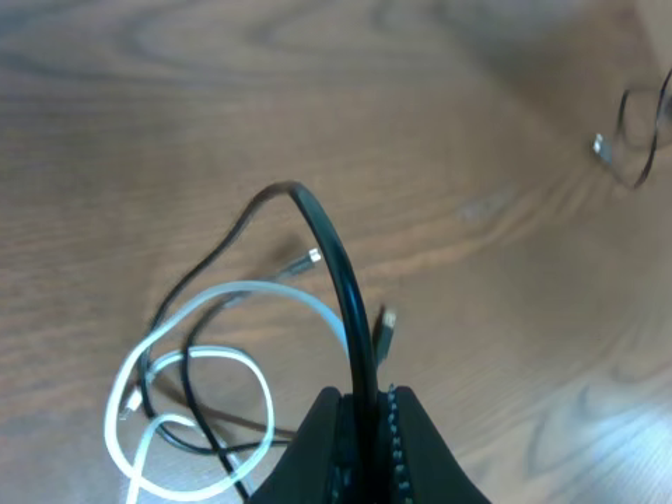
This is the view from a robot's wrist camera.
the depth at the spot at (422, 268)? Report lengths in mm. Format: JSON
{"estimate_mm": 422}

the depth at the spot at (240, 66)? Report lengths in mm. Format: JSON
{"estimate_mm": 389}

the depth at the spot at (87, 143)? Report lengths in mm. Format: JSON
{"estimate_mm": 327}

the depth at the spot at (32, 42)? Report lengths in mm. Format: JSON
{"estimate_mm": 326}

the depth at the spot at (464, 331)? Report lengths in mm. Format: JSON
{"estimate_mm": 427}

